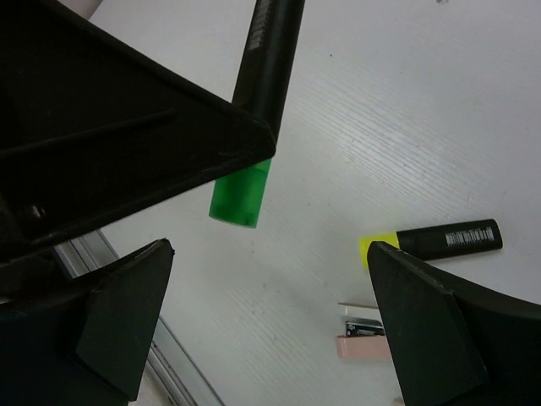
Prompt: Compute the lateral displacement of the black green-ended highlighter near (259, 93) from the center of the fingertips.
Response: 3 mm left.

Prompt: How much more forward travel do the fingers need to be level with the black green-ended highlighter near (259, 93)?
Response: 26 mm.

